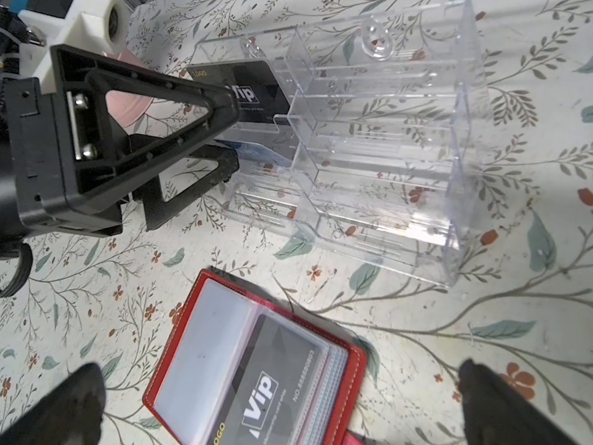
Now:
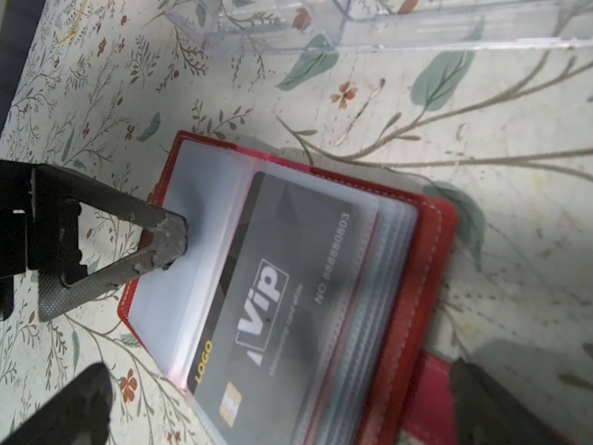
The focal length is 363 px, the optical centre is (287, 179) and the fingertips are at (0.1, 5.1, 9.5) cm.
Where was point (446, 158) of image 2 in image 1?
[364, 323]
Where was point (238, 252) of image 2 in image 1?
[246, 365]
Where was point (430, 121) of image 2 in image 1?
[357, 300]
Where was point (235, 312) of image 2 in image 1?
[242, 404]
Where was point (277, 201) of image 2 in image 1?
[273, 335]
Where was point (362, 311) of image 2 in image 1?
[317, 407]
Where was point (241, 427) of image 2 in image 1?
out of view
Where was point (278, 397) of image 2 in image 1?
out of view
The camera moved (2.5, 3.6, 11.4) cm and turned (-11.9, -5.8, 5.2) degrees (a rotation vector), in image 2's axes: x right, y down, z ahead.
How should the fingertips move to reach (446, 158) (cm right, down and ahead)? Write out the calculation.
In image 1: (364, 323)
Lens distortion: small, but non-square pixels can throw off triangulation
Depth ≈ 11.4 cm
Right of the camera = (x − centre x) × depth / focal length = (446 − 287) × 11.4 / 363 = 5.0 cm
Down from the camera = (y − centre y) × depth / focal length = (158 − 179) × 11.4 / 363 = -0.7 cm
From the fingertips = (right, down, depth) − fingertips = (5.0, -0.7, 11.4) − (0.1, 5.1, 9.5) = (4.9, -5.8, 1.9) cm
Would closing now pinch that exact spot? no
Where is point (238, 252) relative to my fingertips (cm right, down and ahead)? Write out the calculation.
In image 1: (246, 365)
Lens distortion: small
Without the rotation = (246, 365) rotated by (11.9, 5.8, -5.2) degrees = (297, 278)
Disparity in x = 297 − 238 = 59 px
Pixels from centre = 297 − 287 = 10 px
Depth = (focal length × move right − pixels from centre × move ahead) / disparity = (363 × 2.5 − 10 × 11.4) / 59 = (907.5 − 114) / 59 = 793.5 / 59 = 13.4 cm
Right of the camera ≈ -1.8 cm
Down from the camera ≈ 2.5 cm
From the fingertips = (right, down, depth) − fingertips = (-1.8, 2.5, 13.4) − (0.1, 5.1, 9.5) = (-1.9, -2.6, 3.9) cm
Would closing now pinch that exact spot? no
